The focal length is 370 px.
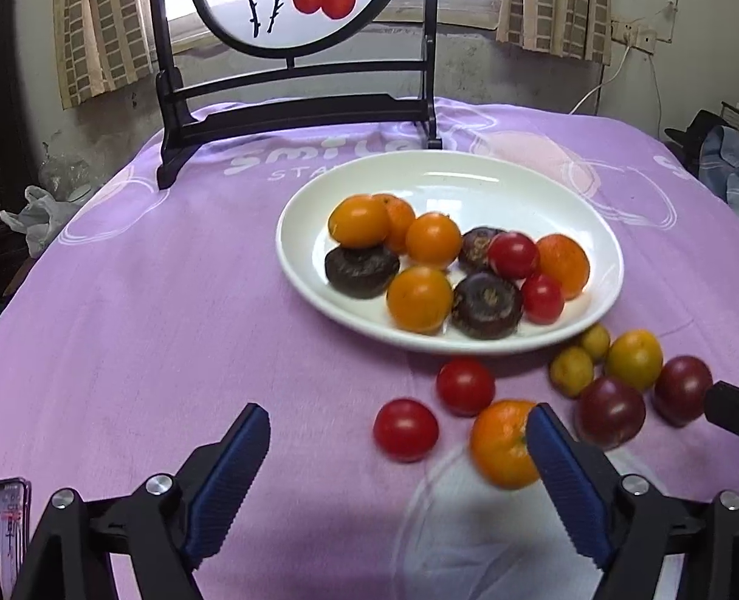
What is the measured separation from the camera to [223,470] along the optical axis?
81 millimetres

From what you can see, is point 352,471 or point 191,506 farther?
point 352,471

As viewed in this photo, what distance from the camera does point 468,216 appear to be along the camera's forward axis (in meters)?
0.31

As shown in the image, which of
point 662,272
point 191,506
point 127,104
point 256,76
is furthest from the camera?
point 127,104

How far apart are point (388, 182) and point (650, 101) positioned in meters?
1.22

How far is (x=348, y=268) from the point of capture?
22.7 cm

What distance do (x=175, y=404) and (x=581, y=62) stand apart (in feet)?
4.12

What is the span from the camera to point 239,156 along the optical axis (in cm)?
43.5

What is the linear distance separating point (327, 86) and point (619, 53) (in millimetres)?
928

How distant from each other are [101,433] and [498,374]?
0.798ft

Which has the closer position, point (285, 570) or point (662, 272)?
point (285, 570)

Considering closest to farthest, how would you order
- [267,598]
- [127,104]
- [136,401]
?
[267,598]
[136,401]
[127,104]

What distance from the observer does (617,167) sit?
1.257 ft

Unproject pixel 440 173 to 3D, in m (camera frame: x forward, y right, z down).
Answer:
(0.342, 0.068, -0.122)

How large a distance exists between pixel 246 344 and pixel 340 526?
12.5 cm

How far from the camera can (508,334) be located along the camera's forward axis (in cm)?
20.3

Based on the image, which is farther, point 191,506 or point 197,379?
point 197,379

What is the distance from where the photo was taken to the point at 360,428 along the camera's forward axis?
0.18 meters

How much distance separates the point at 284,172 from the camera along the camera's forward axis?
14.79 inches

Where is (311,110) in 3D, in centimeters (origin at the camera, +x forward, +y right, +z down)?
(43.2, -7.7, -24.2)

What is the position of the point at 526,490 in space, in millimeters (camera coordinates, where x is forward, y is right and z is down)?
(151, 75, 92)

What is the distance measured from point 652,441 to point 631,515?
5.91 inches

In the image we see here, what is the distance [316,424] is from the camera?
0.18m
